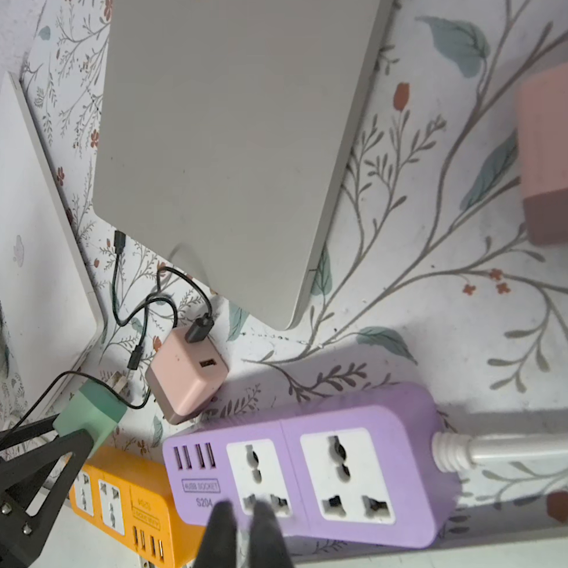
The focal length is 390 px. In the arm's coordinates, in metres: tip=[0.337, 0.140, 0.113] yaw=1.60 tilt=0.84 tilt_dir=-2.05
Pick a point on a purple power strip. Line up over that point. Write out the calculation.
Purple power strip: at (352, 412)
Going straight down, the gripper lands at: (378, 437)
Error right in the picture ≈ -0.011 m
Error up in the picture ≈ 0.006 m
Picture right, in the arm's axes = (cos(yaw), sin(yaw)) = (cos(1.60), sin(1.60)) = (-0.029, 1.000)
Picture up, in the arm's axes = (-sin(yaw), cos(yaw)) = (-1.000, -0.029)
Move = error right · picture right + error up · picture up = -0.011 · (-0.029, 1.000) + 0.006 · (-1.000, -0.029) = (-0.006, -0.011) m
New position = tip + move = (0.337, 0.140) + (-0.006, -0.011) = (0.331, 0.129) m
Length of the move = √((-0.006)² + (-0.011)²) = 0.013 m
Lined up already (within 0.02 m)? 0.013 < 0.02, so yes
